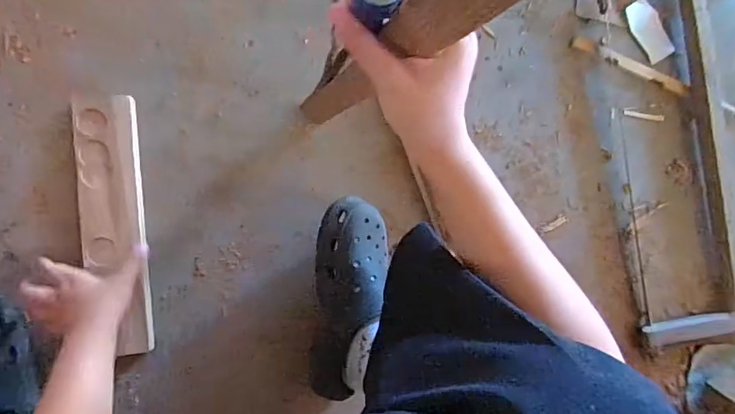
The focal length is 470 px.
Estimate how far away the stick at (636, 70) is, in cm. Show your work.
Endpoints: (572, 38), (689, 91)
True size ≈ 20.1 cm
Size in pixels = √((689 - 572)² + (91 - 38)²) = 128 px
Distance = focal length × true size / size in pixels = 470 × 20.1 / 128 = 73.8 cm
